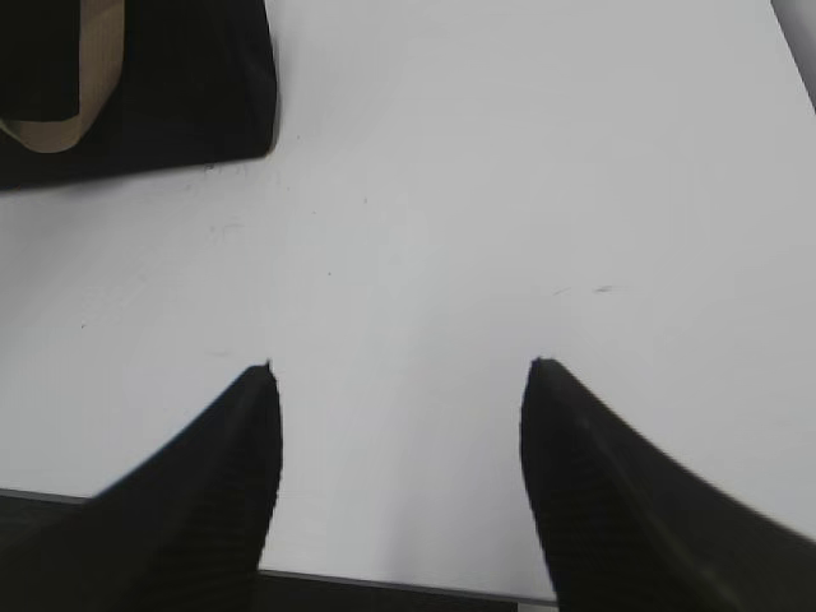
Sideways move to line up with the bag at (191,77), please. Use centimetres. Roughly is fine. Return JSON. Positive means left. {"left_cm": 13}
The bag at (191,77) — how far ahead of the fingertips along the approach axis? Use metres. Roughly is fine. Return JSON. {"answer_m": 0.33}
